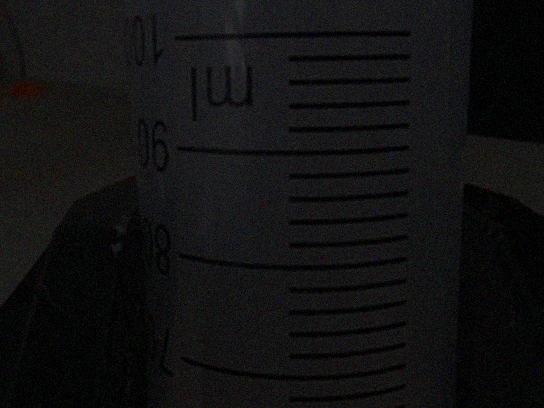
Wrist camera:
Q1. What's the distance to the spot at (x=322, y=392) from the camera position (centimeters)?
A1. The spot at (x=322, y=392) sits about 7.7 cm away.

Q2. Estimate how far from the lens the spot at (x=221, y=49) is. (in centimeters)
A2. It's 7.1 cm away.

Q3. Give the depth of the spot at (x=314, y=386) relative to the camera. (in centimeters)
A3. I'd estimate 7.7 cm.

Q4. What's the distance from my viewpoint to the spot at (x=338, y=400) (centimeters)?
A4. 7.7 cm from the camera.

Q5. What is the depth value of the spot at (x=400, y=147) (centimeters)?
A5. Estimated at 7.3 cm.

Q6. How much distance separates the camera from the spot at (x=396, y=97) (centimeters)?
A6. I'd say 7.2 cm.

